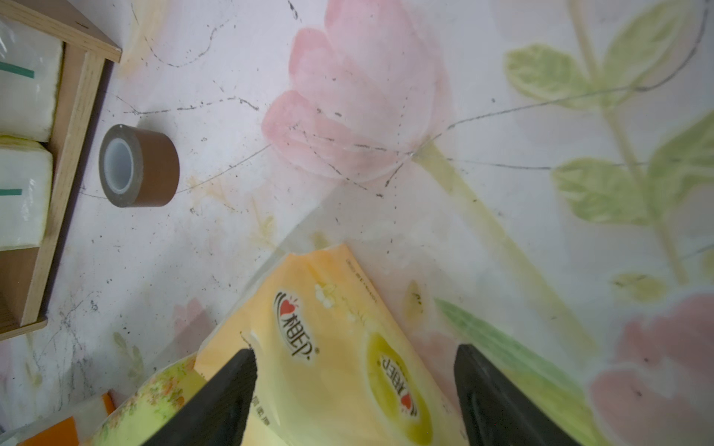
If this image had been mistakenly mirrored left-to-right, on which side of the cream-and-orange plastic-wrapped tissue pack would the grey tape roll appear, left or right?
Right

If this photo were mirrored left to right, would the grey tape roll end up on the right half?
Yes

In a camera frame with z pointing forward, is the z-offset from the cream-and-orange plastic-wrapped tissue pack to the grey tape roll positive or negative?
Positive

